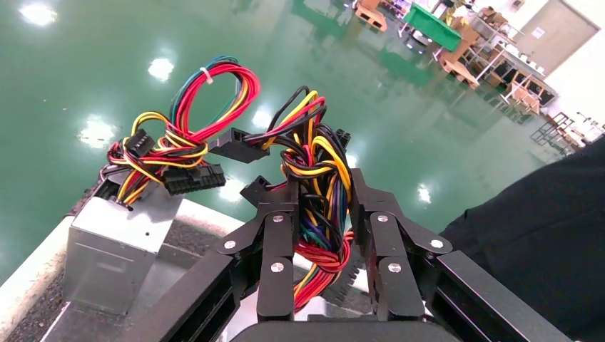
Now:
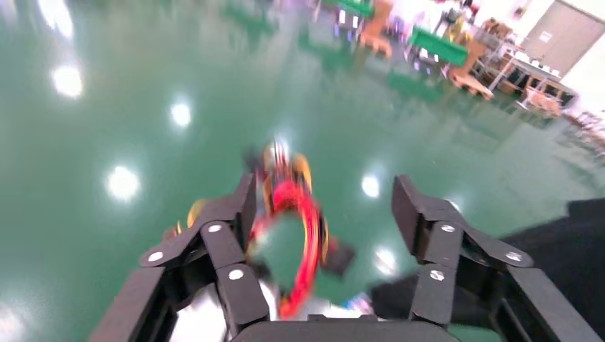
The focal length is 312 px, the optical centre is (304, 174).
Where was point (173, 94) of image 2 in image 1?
[156, 46]
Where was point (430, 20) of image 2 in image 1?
[429, 0]
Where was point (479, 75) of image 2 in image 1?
[468, 63]
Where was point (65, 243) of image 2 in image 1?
[30, 182]
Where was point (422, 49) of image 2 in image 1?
[417, 29]
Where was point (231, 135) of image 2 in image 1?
[213, 92]
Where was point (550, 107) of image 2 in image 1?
[530, 103]
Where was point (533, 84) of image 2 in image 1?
[518, 79]
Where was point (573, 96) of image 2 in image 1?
[553, 96]
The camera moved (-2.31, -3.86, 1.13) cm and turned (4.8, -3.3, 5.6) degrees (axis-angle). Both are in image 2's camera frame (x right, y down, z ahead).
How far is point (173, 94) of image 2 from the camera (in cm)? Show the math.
In image 1: (156, 46)
Lens distortion: small
With the camera's turn undone = (156, 46) rotated by (-4.8, 3.3, -5.6) degrees = (171, 92)
Disparity in x = 171 - 173 = -2 px, too small to triangulate
Depth by eye: about 213.6 cm
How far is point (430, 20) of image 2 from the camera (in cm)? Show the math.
In image 1: (429, 0)
Lens distortion: small
With the camera's turn undone = (429, 0) rotated by (-4.8, 3.3, -5.6) degrees = (428, 18)
Disparity in x = 428 - 430 = -2 px, too small to triangulate
Depth by eye: about 504.1 cm
